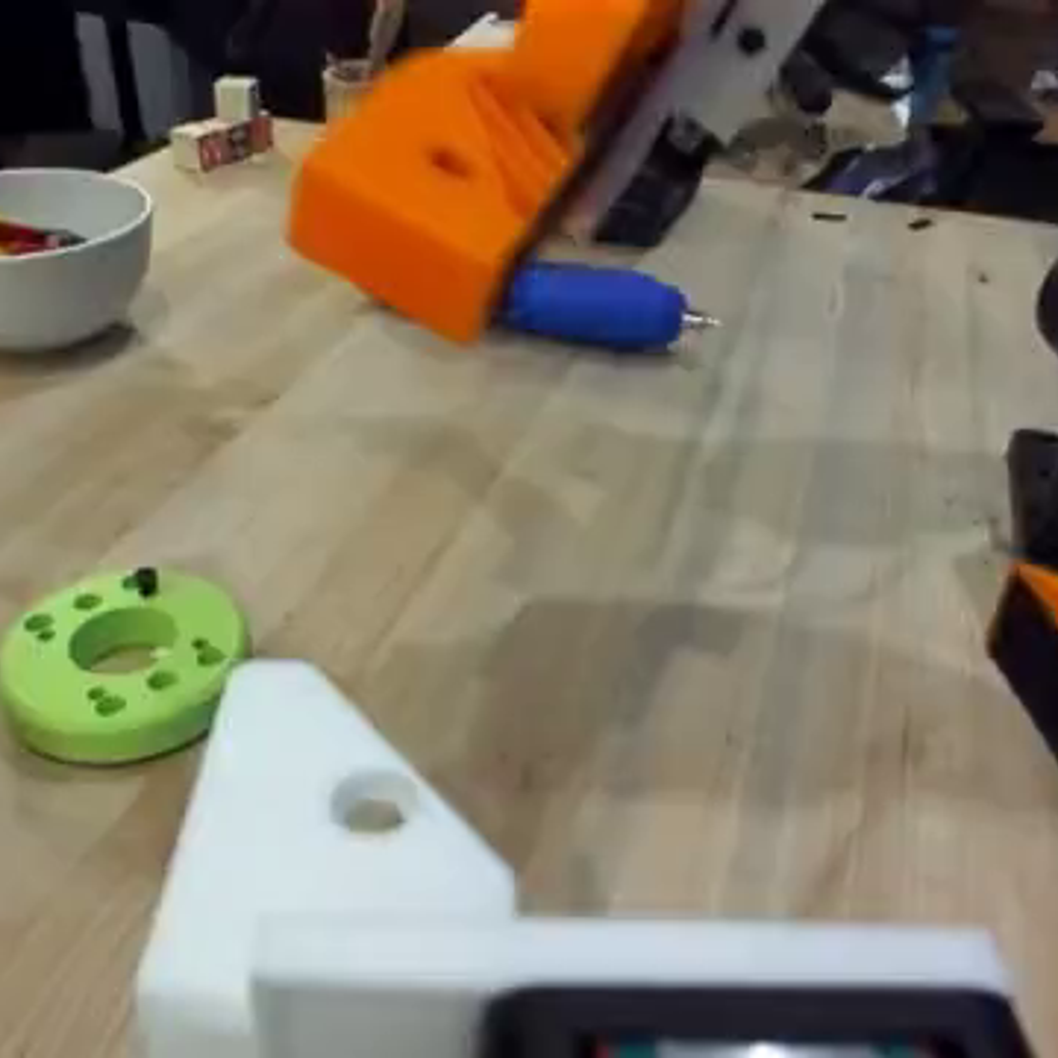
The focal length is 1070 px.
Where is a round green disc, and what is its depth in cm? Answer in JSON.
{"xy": [119, 656], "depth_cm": 40.9}
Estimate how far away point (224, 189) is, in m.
0.873
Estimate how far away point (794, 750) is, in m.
0.387
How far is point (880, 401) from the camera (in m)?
0.609
